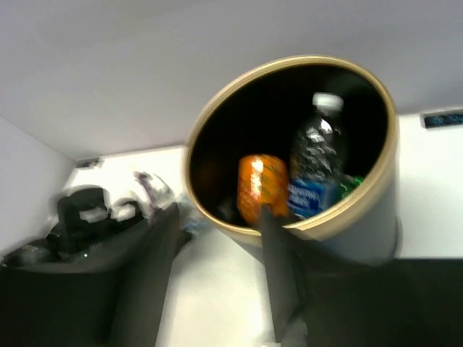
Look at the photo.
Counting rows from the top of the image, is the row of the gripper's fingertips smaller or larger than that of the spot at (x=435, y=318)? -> smaller
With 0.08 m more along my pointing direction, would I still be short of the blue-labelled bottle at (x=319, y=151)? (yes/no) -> yes
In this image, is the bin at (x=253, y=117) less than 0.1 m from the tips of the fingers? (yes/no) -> no
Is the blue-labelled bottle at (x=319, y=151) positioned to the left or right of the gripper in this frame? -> right
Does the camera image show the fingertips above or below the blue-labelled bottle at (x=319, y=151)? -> below
